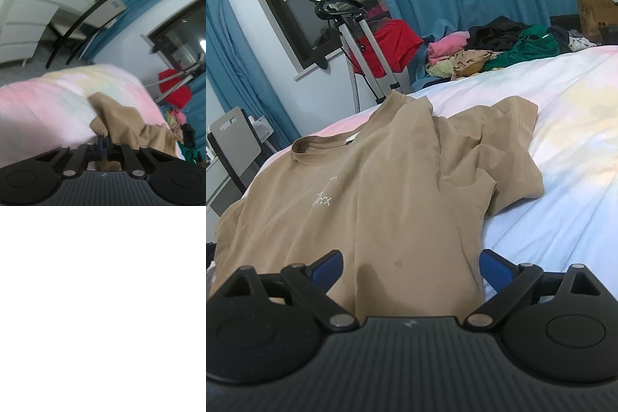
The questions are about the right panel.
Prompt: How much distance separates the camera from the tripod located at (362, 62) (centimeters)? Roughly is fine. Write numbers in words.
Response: eighty-two centimetres

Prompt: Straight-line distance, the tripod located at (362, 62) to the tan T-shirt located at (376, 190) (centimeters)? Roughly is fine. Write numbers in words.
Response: eighty-three centimetres

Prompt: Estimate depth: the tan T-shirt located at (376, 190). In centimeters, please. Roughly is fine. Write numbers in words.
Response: twenty-four centimetres

